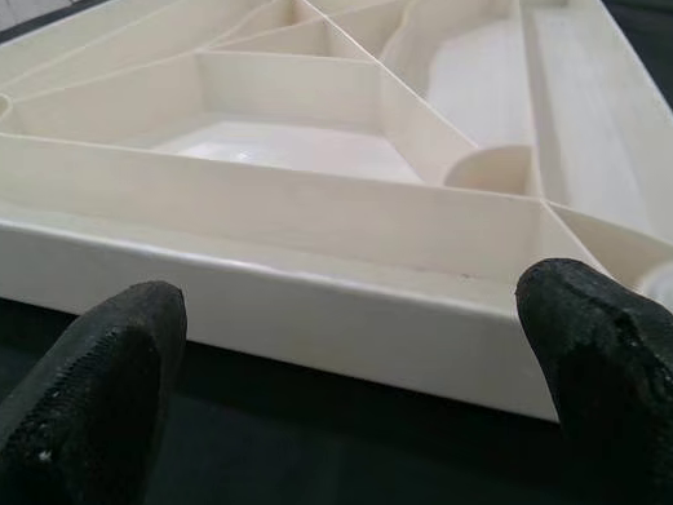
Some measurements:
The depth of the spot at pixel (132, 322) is 0.077 m.
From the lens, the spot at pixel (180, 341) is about 0.095 m away.
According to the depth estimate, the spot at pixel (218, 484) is 0.124 m from the camera.
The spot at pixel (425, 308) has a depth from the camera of 0.108 m.
